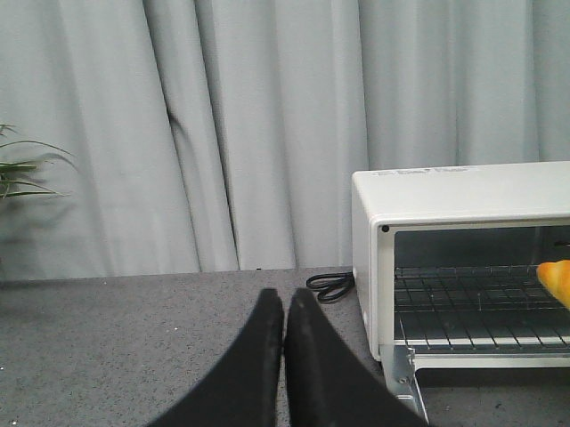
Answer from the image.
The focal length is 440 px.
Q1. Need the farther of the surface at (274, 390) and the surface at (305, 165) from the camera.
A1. The surface at (305, 165) is farther.

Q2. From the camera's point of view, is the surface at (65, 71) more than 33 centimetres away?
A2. Yes

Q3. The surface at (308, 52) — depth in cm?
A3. Depth: 69.3 centimetres.

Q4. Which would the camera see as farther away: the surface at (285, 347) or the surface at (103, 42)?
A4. The surface at (103, 42) is the more distant one.

